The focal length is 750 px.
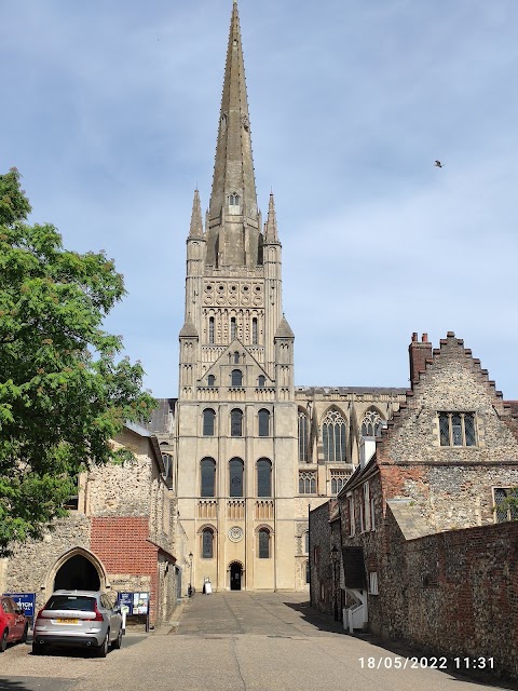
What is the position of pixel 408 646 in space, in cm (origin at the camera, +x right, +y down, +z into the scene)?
(387, 778, 1952)

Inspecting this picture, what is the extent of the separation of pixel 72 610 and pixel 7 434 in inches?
253

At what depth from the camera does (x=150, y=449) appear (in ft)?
85.8

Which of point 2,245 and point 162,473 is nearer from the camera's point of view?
point 2,245

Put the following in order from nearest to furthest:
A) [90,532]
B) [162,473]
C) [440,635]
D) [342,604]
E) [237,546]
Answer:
[440,635] → [90,532] → [342,604] → [162,473] → [237,546]

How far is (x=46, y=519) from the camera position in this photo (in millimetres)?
15297

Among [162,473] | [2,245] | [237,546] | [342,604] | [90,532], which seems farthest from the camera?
[237,546]

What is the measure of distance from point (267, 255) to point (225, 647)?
6192 centimetres

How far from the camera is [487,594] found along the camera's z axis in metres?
14.7

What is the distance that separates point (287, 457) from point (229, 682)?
54.3 meters

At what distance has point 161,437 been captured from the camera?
7231 cm

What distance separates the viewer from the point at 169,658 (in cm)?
1639

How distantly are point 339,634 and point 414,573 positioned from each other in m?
6.06

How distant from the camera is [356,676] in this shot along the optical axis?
45.4ft

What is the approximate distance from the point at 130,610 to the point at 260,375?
46.0 metres

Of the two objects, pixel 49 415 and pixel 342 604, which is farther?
pixel 342 604

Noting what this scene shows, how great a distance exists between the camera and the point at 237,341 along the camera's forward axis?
70500mm

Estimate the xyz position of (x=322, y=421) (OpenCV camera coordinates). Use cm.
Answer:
(653, 786, 7788)

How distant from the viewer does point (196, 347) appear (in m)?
70.0

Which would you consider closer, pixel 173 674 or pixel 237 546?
pixel 173 674

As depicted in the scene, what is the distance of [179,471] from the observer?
65750 mm

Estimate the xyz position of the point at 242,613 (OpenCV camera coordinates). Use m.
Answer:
(-0.77, 12.36, 34.72)

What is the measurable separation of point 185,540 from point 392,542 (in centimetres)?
3349
